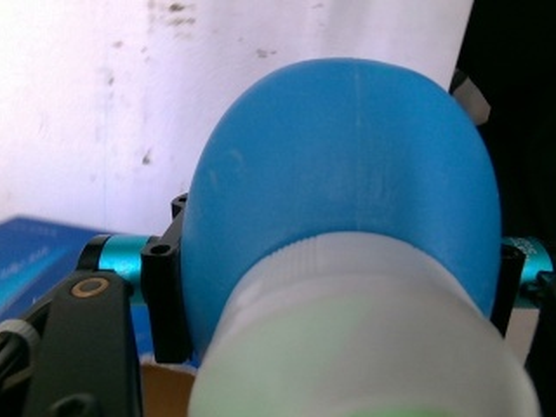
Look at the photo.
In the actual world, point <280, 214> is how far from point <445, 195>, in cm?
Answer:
3.8 cm
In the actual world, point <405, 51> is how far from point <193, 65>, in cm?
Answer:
18.1 cm
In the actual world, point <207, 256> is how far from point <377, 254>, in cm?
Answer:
4.1 cm
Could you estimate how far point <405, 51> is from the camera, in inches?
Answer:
12.4 in
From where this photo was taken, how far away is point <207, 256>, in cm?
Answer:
9.1 cm
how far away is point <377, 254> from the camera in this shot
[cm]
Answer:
7.1 cm
